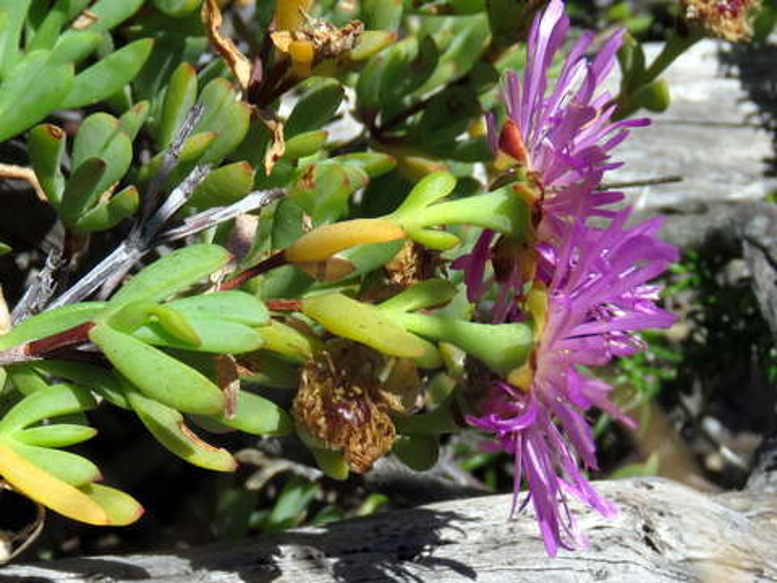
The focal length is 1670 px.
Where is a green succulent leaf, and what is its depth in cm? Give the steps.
Position in the image: (157, 373)
Edge pixels: (89, 331), (219, 410)
Span in the image = sqrt((219 - 89)**2 + (410 - 331)**2) = 152 px
Actual span ~ 1.7 cm
Depth = focal length * actual span / span in the image = 1670 * 1.7 / 152 = 18.7 cm
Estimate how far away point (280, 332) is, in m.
0.20
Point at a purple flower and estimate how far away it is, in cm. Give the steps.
Position in the image: (568, 342)
Edge pixels: (549, 553), (620, 212)
Span in the image = sqrt((620 - 549)**2 + (553 - 212)**2) = 348 px
Actual span ~ 4.0 cm
Depth = focal length * actual span / span in the image = 1670 * 4.0 / 348 = 19.2 cm
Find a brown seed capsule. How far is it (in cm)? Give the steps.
Position in the image: (345, 404)
Edge pixels: (327, 345), (366, 470)
Span in the image = sqrt((366 - 327)**2 + (470 - 345)**2) = 131 px
Actual span ~ 1.6 cm
Depth = focal length * actual span / span in the image = 1670 * 1.6 / 131 = 20.4 cm
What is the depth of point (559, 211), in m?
0.20
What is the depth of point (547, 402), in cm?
19.2
